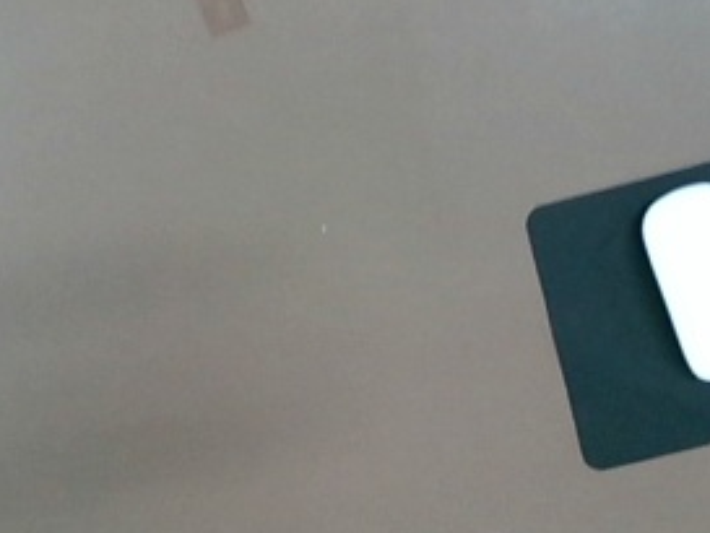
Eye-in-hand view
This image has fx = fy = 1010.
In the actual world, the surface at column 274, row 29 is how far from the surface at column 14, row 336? That's roughly 23.5 cm.
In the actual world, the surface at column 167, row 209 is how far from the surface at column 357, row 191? That's roughly 10.9 cm.
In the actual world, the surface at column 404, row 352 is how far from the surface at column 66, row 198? That's roughly 21.4 cm.
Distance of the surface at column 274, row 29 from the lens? Looks like 55.3 cm.
